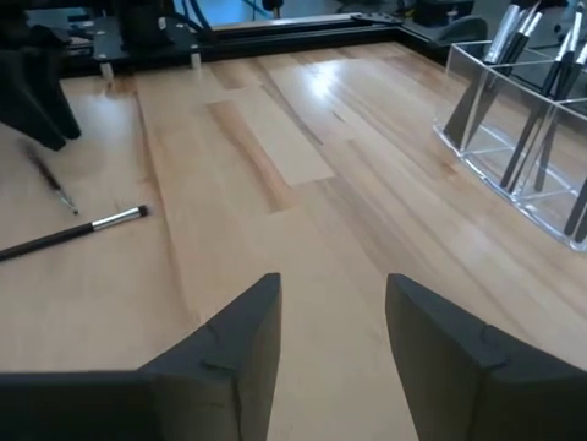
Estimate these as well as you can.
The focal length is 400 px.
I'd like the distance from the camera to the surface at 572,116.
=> About 23.7 centimeters
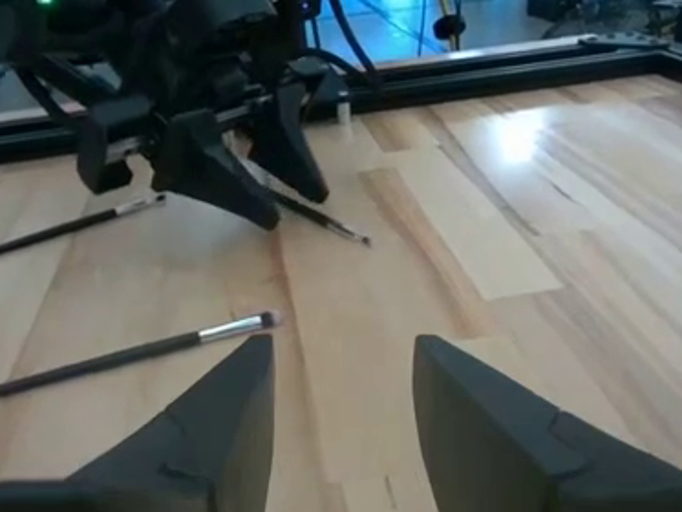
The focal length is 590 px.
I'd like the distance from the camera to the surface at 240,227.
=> About 38.0 centimeters
